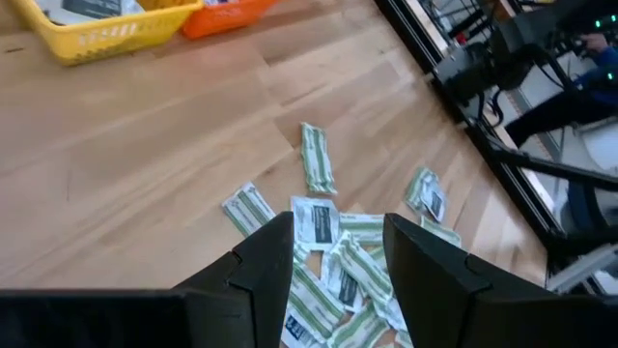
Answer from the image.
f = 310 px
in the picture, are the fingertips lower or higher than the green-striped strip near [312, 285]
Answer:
Higher.
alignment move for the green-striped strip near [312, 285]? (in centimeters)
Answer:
Left 1.0cm; down 13.3cm.
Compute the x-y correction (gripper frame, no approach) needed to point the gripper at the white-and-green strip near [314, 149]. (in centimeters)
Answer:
Left 0.8cm; down 3.4cm.
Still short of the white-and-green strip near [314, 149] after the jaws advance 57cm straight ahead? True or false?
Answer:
False.
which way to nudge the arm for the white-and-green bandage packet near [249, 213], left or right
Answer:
Left.
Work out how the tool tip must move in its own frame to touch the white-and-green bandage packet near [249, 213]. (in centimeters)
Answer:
Left 6.5cm; down 6.8cm; forward 15.1cm.
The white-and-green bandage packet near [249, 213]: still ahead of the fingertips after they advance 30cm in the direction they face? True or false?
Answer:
False.
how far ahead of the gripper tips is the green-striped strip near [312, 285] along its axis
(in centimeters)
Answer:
13.5cm.
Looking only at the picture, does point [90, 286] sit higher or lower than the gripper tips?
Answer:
Lower.
